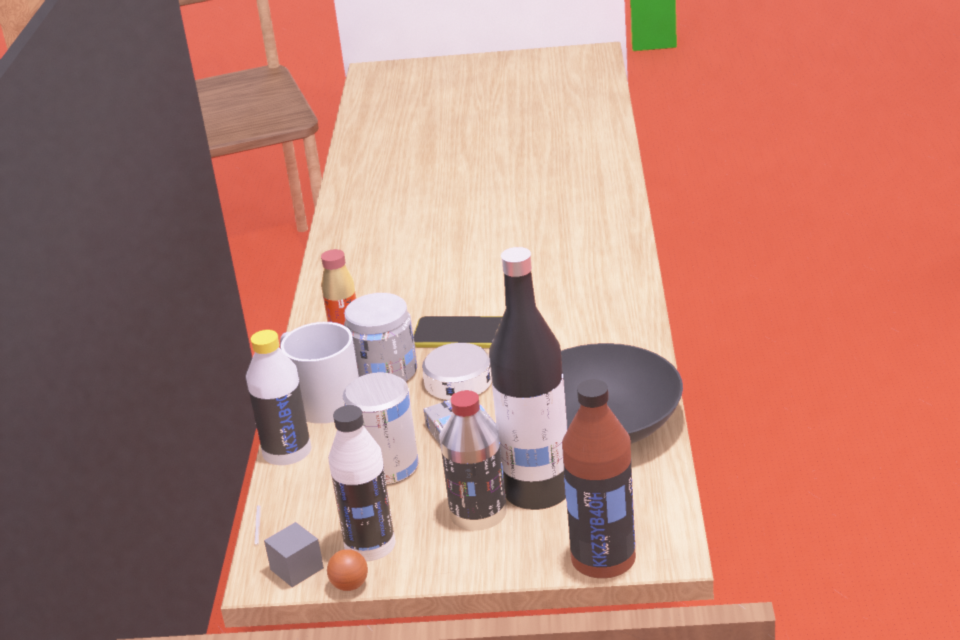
Estimate the camera's range to the ball located at (347, 570). Reply in plain English.
Somewhere near 1.53 m.
Camera distance of the mug located at (322, 373)? Reply in plain English.
Close to 1.77 m.
In terms of depth, which comes first from the camera: the bottle located at (598, 487) or the can located at (456, 370)? Reply in plain English.
Closer: the bottle
Judge whether the point at (361, 263) lies more than 5 m away from the camera.
no
How far apart are the mug located at (322, 373) and the point at (18, 114) in real space, point to point? Reply in plain English.
About 0.53 m apart.
Out of the point at (454, 369) and the point at (698, 203), which one is the farther away? Reply in plain English.
That would be the point at (698, 203).
